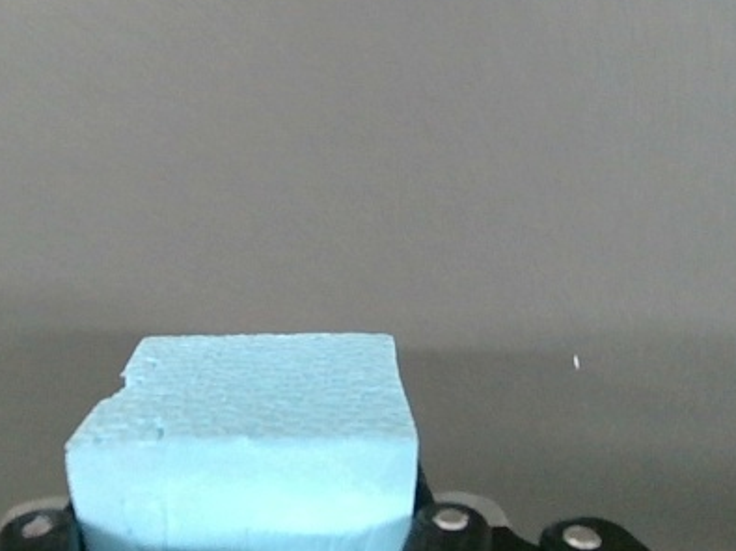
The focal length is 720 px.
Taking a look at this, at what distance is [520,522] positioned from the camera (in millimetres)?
278

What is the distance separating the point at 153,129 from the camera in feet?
0.813

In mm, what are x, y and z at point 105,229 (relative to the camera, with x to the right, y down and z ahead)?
(-95, -16, 253)

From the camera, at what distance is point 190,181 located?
251 millimetres

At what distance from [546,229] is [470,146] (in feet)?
0.132

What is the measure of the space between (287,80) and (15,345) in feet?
0.455

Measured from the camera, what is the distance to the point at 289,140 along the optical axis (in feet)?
0.822

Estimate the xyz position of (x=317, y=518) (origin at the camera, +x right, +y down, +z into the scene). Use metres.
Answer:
(-0.008, 0.039, 0.118)

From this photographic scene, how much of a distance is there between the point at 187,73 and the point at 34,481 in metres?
0.162

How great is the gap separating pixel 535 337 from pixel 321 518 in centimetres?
16.3

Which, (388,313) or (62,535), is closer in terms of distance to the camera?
(62,535)

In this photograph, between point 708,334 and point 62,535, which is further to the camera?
point 708,334

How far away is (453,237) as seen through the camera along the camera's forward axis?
10.19 inches

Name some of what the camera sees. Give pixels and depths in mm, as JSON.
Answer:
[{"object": "pale blue block", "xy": [246, 470], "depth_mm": 114}]

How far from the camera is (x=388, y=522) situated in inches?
4.71

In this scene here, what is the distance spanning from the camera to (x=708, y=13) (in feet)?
0.820

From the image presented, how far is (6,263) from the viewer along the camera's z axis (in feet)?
0.831
